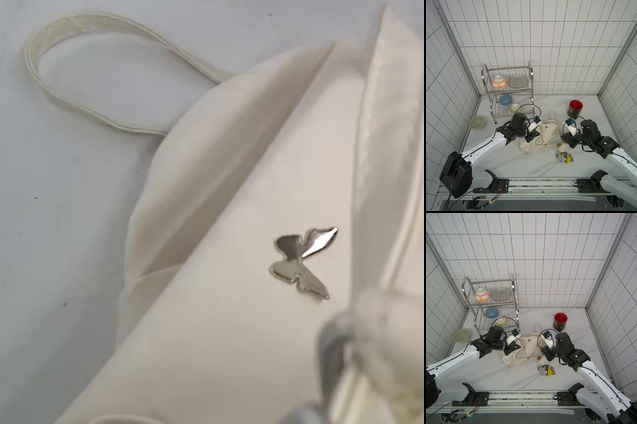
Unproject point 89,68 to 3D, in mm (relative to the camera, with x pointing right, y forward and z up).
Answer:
(-56, 357, 69)

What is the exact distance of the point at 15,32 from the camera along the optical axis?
1.233 feet

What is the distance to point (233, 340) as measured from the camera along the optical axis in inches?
8.23

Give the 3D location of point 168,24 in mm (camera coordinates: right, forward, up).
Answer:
(-18, 366, 99)

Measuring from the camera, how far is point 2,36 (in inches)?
14.80

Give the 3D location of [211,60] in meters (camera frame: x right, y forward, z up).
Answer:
(0.004, 0.349, 0.079)

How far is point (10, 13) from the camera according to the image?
38.3 centimetres

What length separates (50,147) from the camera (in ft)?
1.10

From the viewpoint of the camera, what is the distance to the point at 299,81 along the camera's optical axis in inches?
10.76

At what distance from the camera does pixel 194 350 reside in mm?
208

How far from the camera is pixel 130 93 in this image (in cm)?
34.5

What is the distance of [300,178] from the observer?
229 millimetres
